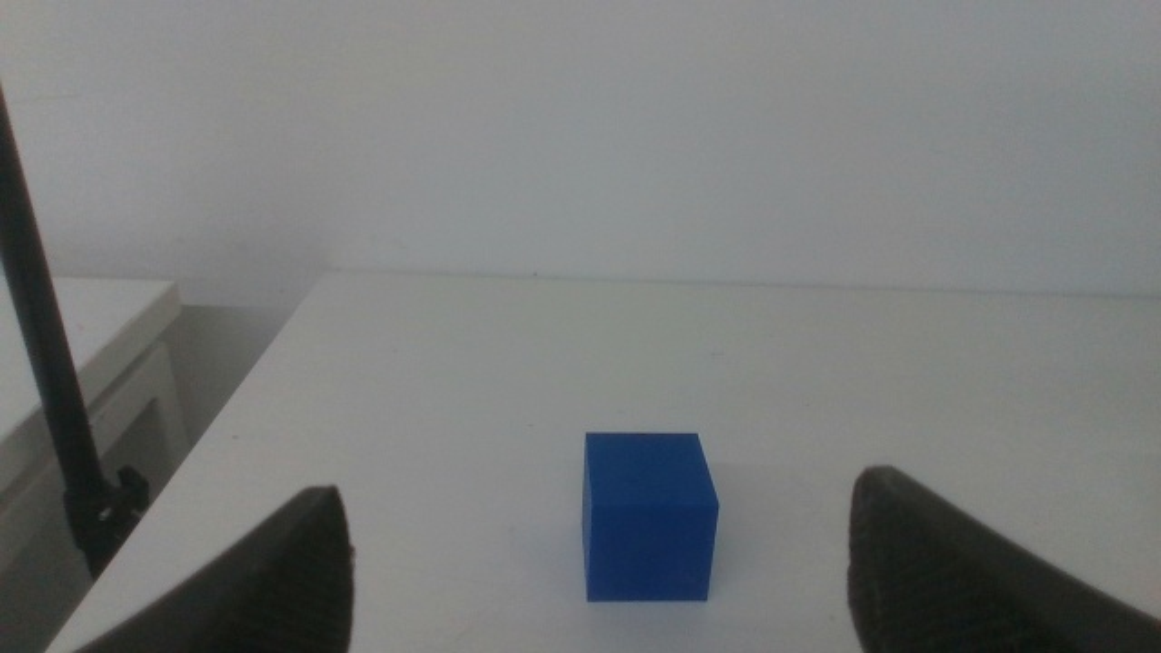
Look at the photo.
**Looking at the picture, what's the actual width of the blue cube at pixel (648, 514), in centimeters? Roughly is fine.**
5 cm wide.

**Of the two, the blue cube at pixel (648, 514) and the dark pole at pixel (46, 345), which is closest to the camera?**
Going with the blue cube.

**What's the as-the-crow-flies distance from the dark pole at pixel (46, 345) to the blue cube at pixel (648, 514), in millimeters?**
roughly 340 mm

